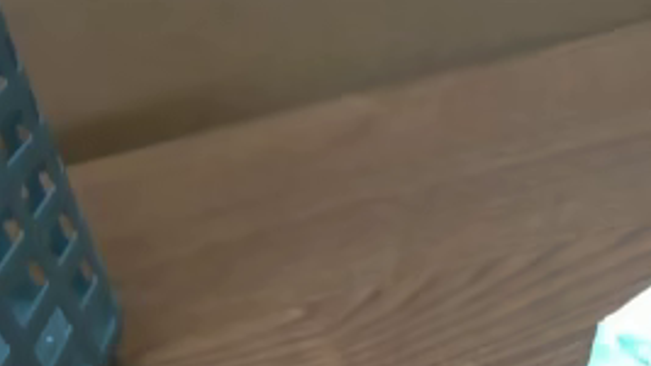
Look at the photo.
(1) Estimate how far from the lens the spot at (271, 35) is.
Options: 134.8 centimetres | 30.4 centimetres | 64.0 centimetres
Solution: 64.0 centimetres
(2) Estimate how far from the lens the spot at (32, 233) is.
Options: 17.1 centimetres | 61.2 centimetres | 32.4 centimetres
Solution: 32.4 centimetres
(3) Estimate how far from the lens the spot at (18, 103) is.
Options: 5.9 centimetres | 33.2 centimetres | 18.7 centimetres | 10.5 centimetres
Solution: 33.2 centimetres
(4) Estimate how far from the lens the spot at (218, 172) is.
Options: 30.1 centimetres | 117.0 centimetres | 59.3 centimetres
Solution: 59.3 centimetres
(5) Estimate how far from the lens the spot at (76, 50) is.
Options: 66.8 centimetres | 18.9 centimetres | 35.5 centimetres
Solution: 66.8 centimetres
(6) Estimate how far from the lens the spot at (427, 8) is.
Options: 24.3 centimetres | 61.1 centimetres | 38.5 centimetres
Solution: 61.1 centimetres
